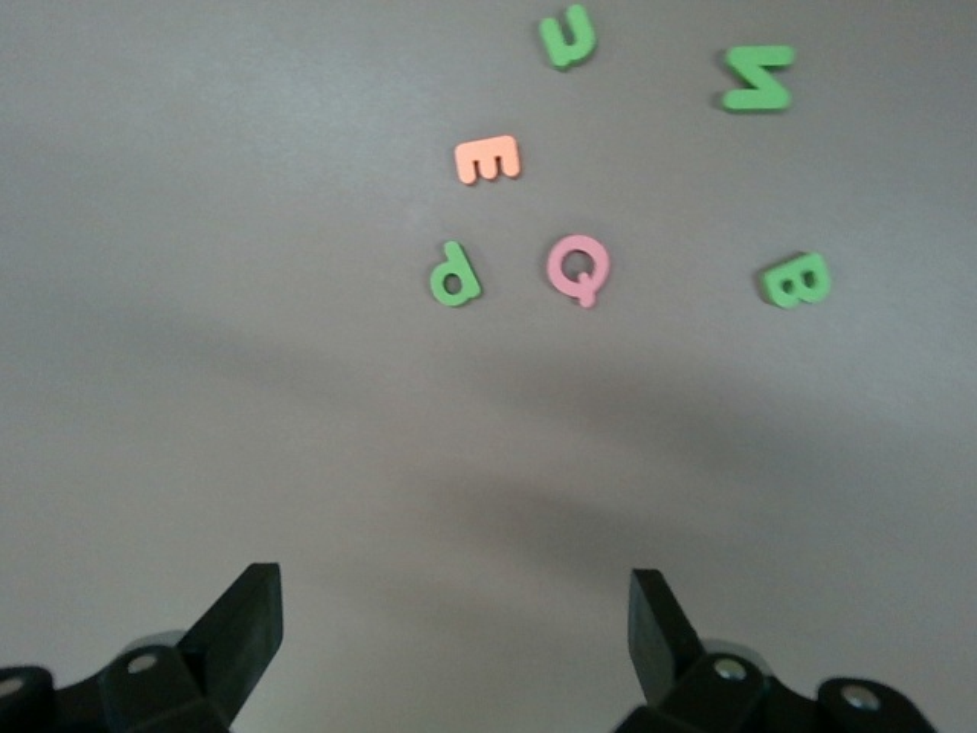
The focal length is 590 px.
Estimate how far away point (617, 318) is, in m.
0.329
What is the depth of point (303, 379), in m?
0.342
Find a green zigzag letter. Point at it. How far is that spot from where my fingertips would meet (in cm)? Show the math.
Where the fingertips would meet: pixel (456, 596), depth ≈ 16.4 cm
Green zigzag letter: pixel (751, 61), depth ≈ 29.5 cm
Forward = object depth - fingertip depth = 29.5 - 16.4 = 13.1 cm
Right of the fingertips ≈ 14.0 cm
Down from the fingertips ≈ -21.9 cm
Total distance = sqrt(forward^2 + right^2 + down^2) = sqrt(13.1^2 + 14.0^2 + (-21.9)^2) = 29.1 cm
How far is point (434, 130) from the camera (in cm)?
31.4
